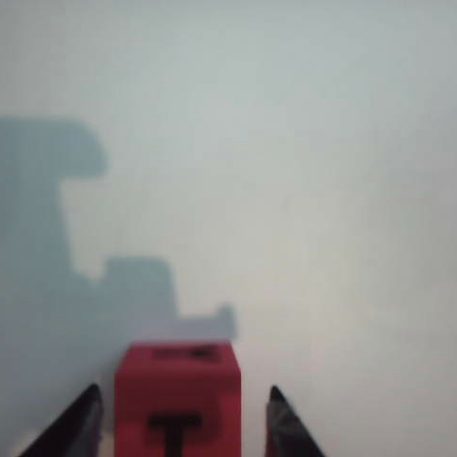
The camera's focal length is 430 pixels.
I want to know the distance between the gripper fingertips and the red block.

3.2 inches

